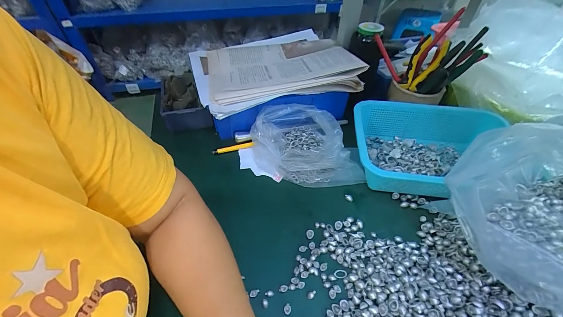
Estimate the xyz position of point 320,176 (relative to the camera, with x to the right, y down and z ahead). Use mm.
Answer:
(67, 30, 437)

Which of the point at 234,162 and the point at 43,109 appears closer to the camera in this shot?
the point at 43,109

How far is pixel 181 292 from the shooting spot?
0.248m

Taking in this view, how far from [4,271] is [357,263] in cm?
32.6

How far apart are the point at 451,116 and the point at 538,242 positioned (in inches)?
10.38

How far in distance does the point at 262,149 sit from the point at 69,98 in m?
0.297

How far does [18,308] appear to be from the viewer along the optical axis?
140mm

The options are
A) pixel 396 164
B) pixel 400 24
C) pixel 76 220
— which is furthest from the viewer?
pixel 400 24

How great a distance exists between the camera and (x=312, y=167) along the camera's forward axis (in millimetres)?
435

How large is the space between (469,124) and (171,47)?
2.744 meters

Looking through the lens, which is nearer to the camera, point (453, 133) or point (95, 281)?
point (95, 281)

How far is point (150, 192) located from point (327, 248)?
9.33 inches

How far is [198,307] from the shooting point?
0.238m

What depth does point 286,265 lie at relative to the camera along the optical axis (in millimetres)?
333

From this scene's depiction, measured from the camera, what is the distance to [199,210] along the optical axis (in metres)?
0.285

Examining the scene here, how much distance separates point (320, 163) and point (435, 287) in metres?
0.229

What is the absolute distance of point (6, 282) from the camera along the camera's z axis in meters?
0.134

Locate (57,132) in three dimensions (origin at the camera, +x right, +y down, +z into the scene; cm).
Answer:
(-15.1, -1.8, 17.0)

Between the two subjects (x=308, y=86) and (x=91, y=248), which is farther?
(x=308, y=86)

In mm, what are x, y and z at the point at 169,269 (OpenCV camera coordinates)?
(-112, 111, 254)

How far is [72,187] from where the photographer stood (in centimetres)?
17.4

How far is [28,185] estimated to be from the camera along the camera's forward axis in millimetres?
141

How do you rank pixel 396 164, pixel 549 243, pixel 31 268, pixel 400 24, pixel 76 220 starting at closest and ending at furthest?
1. pixel 31 268
2. pixel 76 220
3. pixel 549 243
4. pixel 396 164
5. pixel 400 24
